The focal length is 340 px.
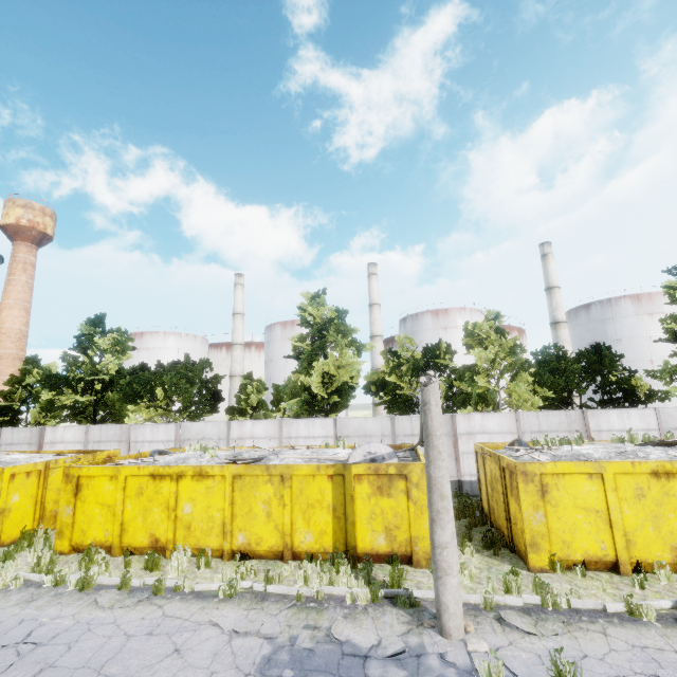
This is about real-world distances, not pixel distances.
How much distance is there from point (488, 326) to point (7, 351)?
7427cm

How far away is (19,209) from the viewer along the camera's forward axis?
2359 inches

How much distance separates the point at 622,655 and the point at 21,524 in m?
17.2

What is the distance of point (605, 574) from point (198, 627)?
948 cm

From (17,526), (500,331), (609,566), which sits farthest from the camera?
(500,331)

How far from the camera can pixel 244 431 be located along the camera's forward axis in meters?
18.0

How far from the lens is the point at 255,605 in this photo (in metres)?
7.48

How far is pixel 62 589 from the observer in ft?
27.9

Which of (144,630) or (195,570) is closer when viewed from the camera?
(144,630)

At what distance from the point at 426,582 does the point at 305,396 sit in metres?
12.6

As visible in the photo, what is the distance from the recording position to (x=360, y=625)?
22.0ft

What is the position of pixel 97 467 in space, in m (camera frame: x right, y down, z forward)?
(-7.81, 4.17, 10.98)

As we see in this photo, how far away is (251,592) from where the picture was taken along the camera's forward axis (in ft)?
26.4

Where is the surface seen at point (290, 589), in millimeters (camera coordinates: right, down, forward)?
(-1124, 5865, 7902)

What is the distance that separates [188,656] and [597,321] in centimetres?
5545

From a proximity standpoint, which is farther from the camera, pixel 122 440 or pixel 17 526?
pixel 122 440

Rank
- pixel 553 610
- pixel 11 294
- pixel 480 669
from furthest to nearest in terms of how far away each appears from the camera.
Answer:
pixel 11 294 → pixel 553 610 → pixel 480 669

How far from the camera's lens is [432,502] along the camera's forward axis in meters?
6.76

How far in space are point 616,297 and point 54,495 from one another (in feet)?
191

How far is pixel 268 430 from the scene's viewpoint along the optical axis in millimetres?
17781

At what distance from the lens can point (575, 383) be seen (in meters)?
20.1

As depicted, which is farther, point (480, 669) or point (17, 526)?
point (17, 526)

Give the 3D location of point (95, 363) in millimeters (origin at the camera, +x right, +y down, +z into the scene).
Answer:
(-16047, 1643, 22375)
